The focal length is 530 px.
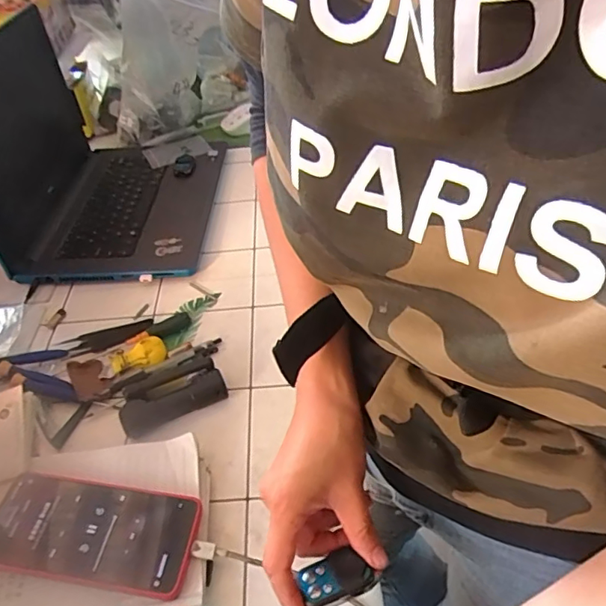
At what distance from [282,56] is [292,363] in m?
0.170

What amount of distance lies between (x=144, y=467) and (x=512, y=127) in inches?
15.48

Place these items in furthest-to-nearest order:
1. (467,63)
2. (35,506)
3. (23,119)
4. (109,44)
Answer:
(109,44) → (23,119) → (35,506) → (467,63)

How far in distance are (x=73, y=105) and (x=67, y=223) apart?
228 millimetres

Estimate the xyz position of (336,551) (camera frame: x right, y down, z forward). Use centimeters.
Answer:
(2.2, 16.4, 34.2)

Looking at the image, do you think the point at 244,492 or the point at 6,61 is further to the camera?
the point at 6,61

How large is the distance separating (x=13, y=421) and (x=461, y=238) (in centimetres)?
43.2

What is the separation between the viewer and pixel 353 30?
196 millimetres

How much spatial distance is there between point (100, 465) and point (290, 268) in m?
0.248

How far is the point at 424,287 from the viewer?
22.5cm

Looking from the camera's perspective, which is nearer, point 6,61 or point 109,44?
point 6,61

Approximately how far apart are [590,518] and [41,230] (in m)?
0.722

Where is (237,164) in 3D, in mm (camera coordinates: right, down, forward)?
(-104, -218, 832)

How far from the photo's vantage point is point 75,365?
0.542 m

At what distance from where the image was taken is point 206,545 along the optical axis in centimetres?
38.9

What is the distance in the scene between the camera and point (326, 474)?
1.052 ft

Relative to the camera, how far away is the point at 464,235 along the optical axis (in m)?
0.190

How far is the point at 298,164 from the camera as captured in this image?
0.230 meters

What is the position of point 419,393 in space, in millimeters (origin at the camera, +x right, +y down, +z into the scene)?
(70, 55, 318)

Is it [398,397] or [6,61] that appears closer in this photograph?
[398,397]

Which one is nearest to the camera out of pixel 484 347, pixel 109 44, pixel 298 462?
pixel 484 347

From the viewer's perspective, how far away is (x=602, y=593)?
225mm

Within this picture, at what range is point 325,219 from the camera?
235 mm
